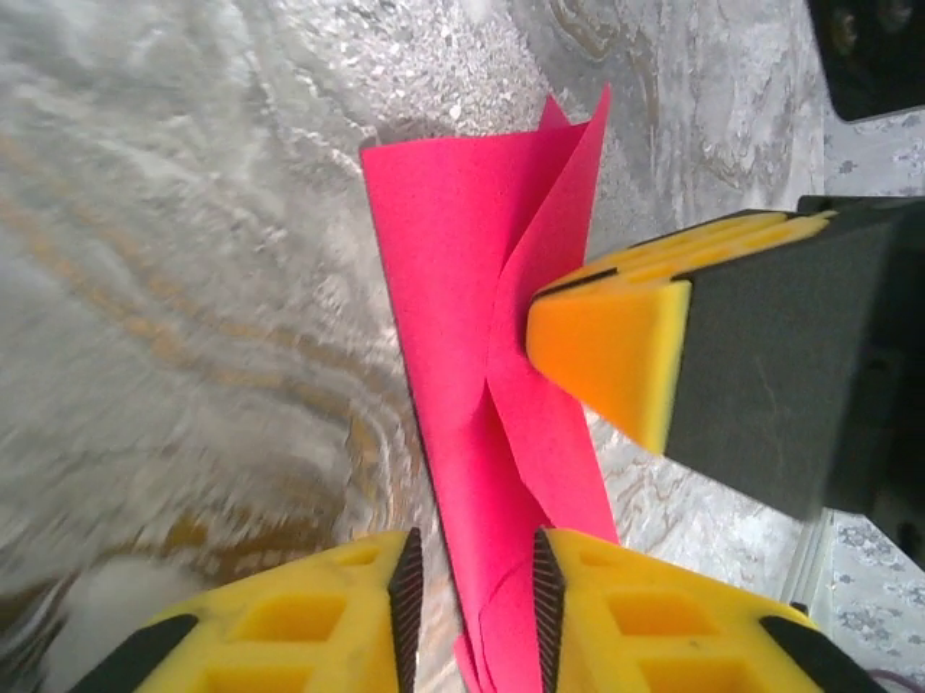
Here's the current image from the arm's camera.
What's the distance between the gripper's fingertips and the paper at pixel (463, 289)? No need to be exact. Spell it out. five centimetres
